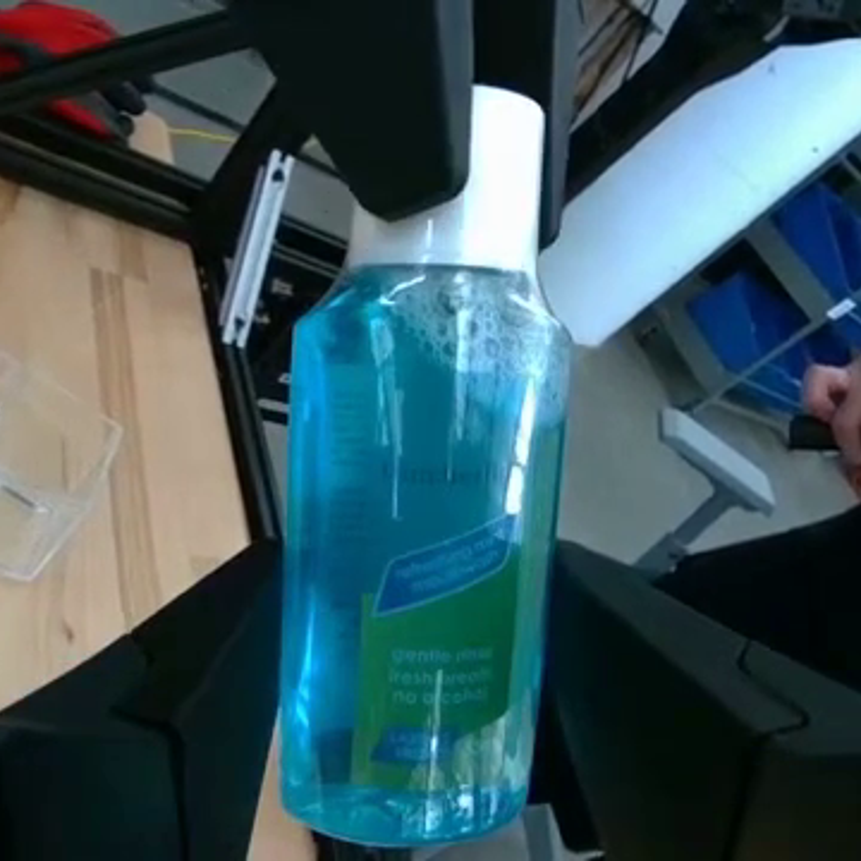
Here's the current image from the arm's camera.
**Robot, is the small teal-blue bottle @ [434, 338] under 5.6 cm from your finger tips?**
yes

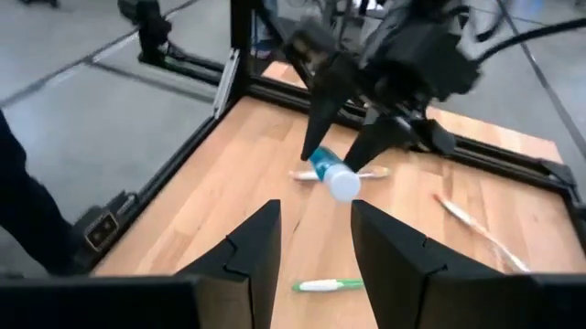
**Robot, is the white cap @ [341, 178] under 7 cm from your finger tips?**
no

